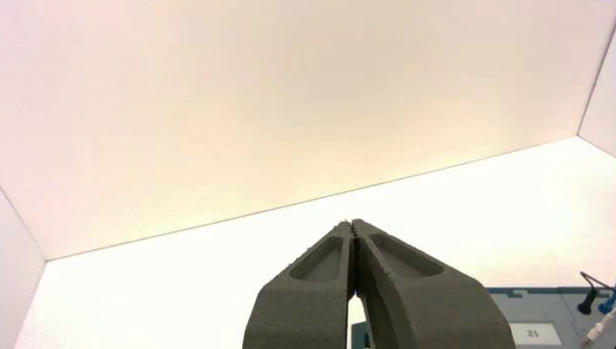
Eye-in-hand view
Guess how far the spot at (495, 276) is from the lens.
a) 51.6 cm b) 122.7 cm c) 189.2 cm d) 79.6 cm
Answer: a) 51.6 cm
Along the viewing direction, how far away is the spot at (128, 348)?
a) 49.8 cm b) 104.4 cm
Answer: a) 49.8 cm
Hey, which is nearer the camera, the spot at (41, 235) or the spot at (314, 11)?
a) the spot at (314, 11) b) the spot at (41, 235)
Answer: a) the spot at (314, 11)
Distance of the spot at (250, 266) from the lens?
a) 58.7 cm b) 103.5 cm
Answer: a) 58.7 cm
